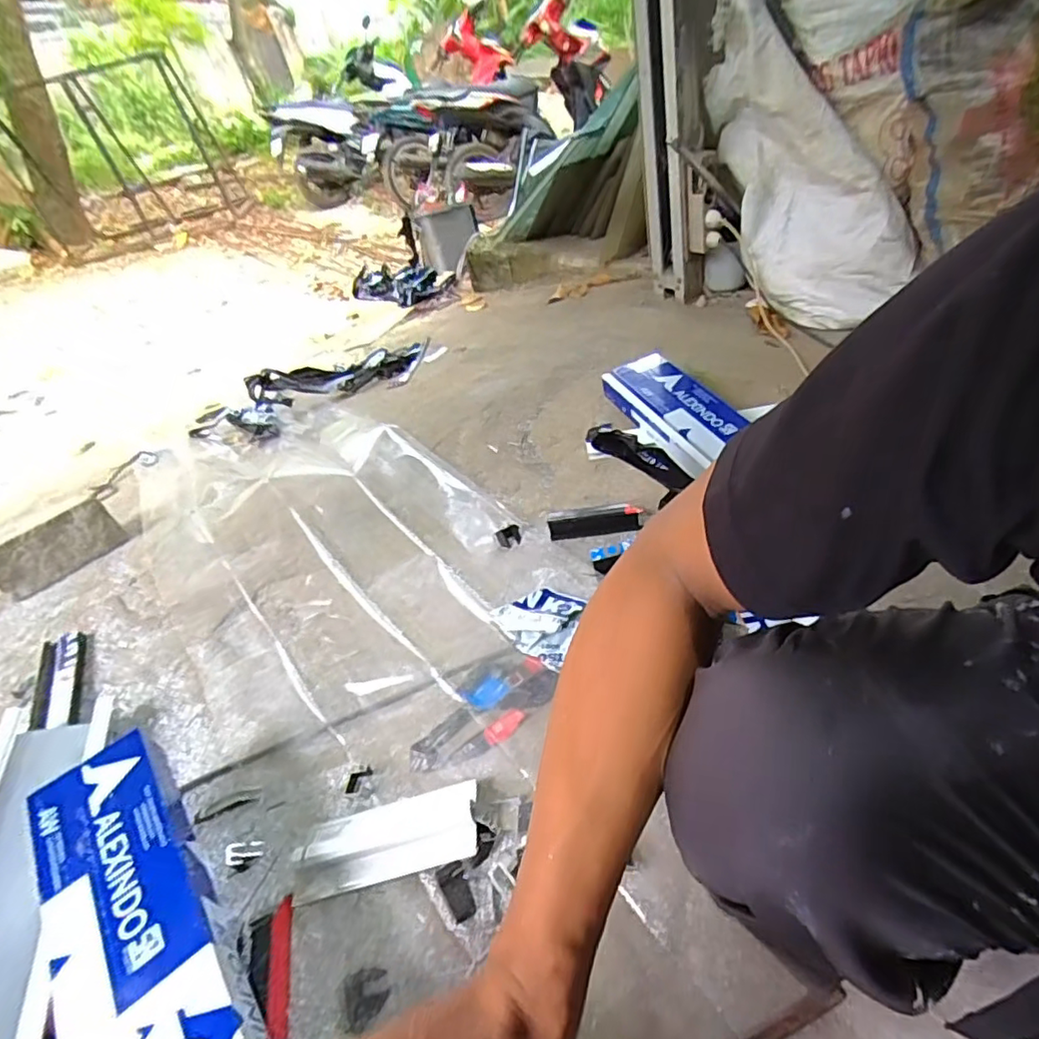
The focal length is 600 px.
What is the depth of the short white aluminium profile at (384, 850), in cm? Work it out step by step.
Edges: (292, 878), (477, 824)
Physical size ~ 19.4 cm
Apparent size = sqrt((477 - 292)**2 + (878 - 824)**2) = 193 px
Distance = focal length * physical size / apparent size = 600 * 19.4 / 193 = 60.3 cm
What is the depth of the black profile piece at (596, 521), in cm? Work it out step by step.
Edges: (547, 528), (647, 516)
Physical size ~ 15.1 cm
Apparent size = sqrt((647 - 547)**2 + (528 - 516)**2) = 101 px
Distance = focal length * physical size / apparent size = 600 * 15.1 / 101 = 89.7 cm
